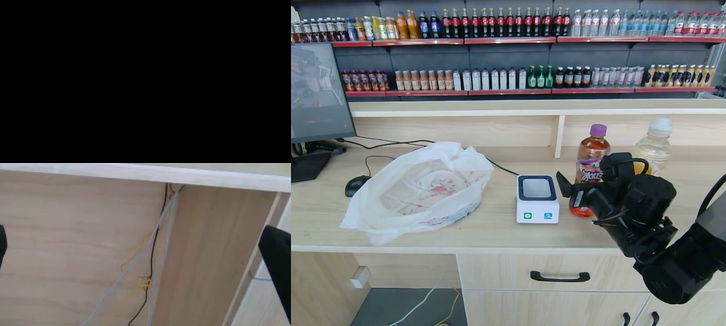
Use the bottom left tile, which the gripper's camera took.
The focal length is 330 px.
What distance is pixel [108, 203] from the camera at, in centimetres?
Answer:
95.6 centimetres.
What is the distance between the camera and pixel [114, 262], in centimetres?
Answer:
108.3 centimetres.
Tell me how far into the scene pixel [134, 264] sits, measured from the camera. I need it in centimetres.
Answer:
108.3 centimetres.
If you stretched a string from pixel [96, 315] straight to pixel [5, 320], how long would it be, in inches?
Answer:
14.5 inches.
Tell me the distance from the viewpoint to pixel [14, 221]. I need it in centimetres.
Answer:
97.4 centimetres.
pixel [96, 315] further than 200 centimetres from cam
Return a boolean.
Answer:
False
